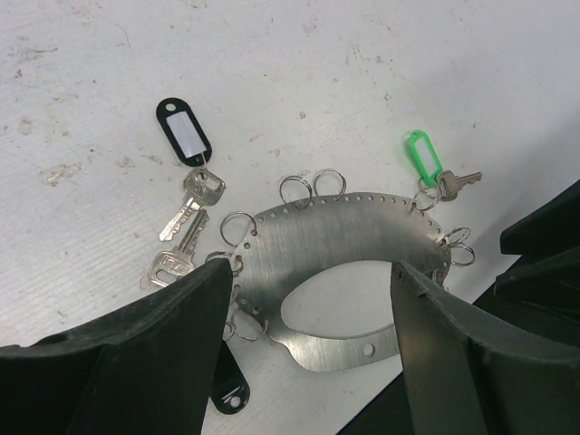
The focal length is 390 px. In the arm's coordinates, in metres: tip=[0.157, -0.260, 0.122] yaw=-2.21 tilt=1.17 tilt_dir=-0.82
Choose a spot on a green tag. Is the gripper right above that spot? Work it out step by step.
Green tag: at (420, 144)
Spot straight below the gripper: (249, 288)
Offset right in the picture ≈ 0.127 m
Offset up in the picture ≈ 0.116 m
Picture right, in the arm's axes = (cos(yaw), sin(yaw)) = (cos(-2.21), sin(-2.21)) = (-0.597, -0.803)
Picture up, in the arm's axes = (-sin(yaw), cos(yaw)) = (0.803, -0.597)
Move = offset right · picture right + offset up · picture up = 0.127 · (-0.597, -0.803) + 0.116 · (0.803, -0.597) = (0.017, -0.171) m
Goal = tip + move = (0.157, -0.260) + (0.017, -0.171) = (0.174, -0.431) m
Distance to move = √(0.017² + (-0.171)²) = 0.172 m
Lined up (within 0.02 m)? 0.172 ≥ 0.02, so no
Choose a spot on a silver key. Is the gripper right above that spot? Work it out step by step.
Silver key: at (171, 263)
Spot straight below the gripper: (249, 288)
Offset right in the picture ≈ -0.048 m
Offset up in the picture ≈ 0.013 m
Picture right, in the arm's axes = (cos(yaw), sin(yaw)) = (cos(-2.21), sin(-2.21)) = (-0.597, -0.803)
Picture up, in the arm's axes = (-sin(yaw), cos(yaw)) = (0.803, -0.597)
Move = offset right · picture right + offset up · picture up = -0.048 · (-0.597, -0.803) + 0.013 · (0.803, -0.597) = (0.039, 0.031) m
Goal = tip + move = (0.157, -0.260) + (0.039, 0.031) = (0.196, -0.229) m
Distance to move = √(0.039² + 0.031²) = 0.050 m
Lined up (within 0.02 m)? 0.050 ≥ 0.02, so no
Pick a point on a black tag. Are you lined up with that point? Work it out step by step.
Black tag: at (179, 124)
Spot straight below the gripper: (249, 288)
Offset right in the picture ≈ -0.052 m
Offset up in the picture ≈ 0.101 m
Picture right, in the arm's axes = (cos(yaw), sin(yaw)) = (cos(-2.21), sin(-2.21)) = (-0.597, -0.803)
Picture up, in the arm's axes = (-sin(yaw), cos(yaw)) = (0.803, -0.597)
Move = offset right · picture right + offset up · picture up = -0.052 · (-0.597, -0.803) + 0.101 · (0.803, -0.597) = (0.112, -0.019) m
Goal = tip + move = (0.157, -0.260) + (0.112, -0.019) = (0.269, -0.279) m
Distance to move = √(0.112² + (-0.019)²) = 0.114 m
Lined up (within 0.02 m)? 0.114 ≥ 0.02, so no
